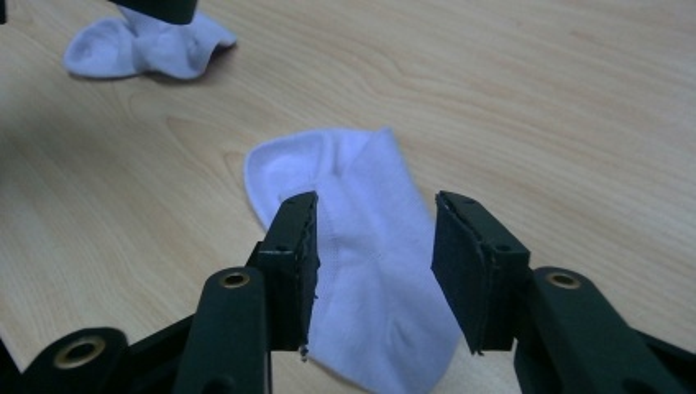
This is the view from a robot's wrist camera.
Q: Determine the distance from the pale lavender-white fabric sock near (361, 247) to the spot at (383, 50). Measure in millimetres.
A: 160 mm
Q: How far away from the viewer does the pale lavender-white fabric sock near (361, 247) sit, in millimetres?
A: 161 mm
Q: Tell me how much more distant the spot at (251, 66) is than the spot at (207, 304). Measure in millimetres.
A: 194 mm
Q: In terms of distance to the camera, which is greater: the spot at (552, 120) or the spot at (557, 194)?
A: the spot at (552, 120)
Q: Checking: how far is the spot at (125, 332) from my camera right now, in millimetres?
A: 154 mm
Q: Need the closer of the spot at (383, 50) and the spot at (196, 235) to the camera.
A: the spot at (196, 235)
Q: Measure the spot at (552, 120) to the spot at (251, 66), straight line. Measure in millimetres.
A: 200 mm
